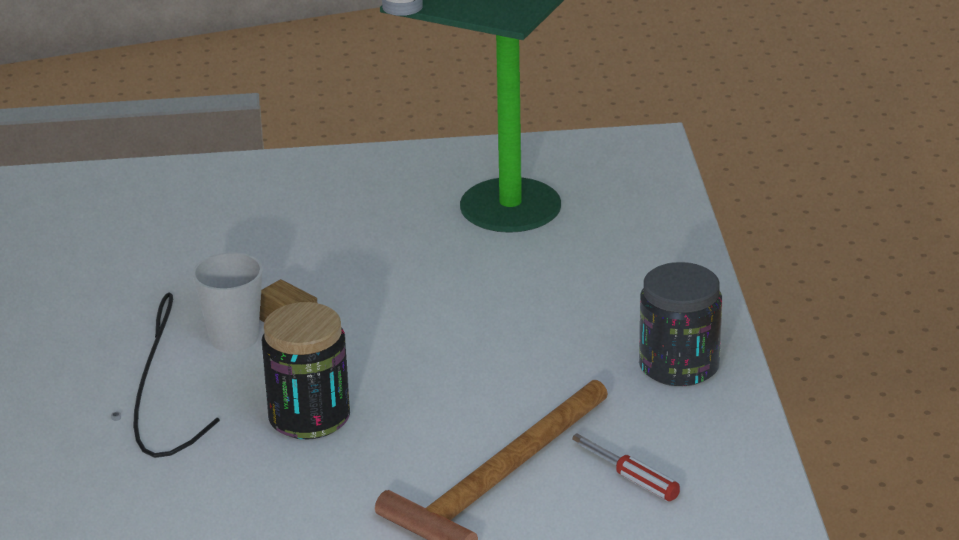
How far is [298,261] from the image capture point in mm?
2654

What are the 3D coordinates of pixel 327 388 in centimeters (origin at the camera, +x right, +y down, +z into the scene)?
(-15.6, 12.2, 232.5)

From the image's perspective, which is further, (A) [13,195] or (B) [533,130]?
(B) [533,130]

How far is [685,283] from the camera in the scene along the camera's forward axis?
2392 mm

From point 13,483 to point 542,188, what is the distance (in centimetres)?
78.8

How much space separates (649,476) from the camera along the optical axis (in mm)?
2256

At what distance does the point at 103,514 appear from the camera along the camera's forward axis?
2258 mm

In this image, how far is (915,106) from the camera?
14.371 feet

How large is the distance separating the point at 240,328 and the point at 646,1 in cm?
248.4

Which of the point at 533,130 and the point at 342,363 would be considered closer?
the point at 342,363

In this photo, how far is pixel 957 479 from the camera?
11.102 ft

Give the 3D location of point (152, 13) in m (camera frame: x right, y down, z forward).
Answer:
(-0.675, -0.528, 4.660)

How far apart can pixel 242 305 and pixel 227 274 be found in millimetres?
66

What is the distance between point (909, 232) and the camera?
13.070 feet

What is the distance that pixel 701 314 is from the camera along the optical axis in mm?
2373

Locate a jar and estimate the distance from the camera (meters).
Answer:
(306,370), 2.303 meters

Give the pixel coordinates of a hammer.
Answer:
[486, 474]

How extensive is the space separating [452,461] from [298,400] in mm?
171

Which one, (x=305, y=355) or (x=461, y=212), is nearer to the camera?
(x=305, y=355)
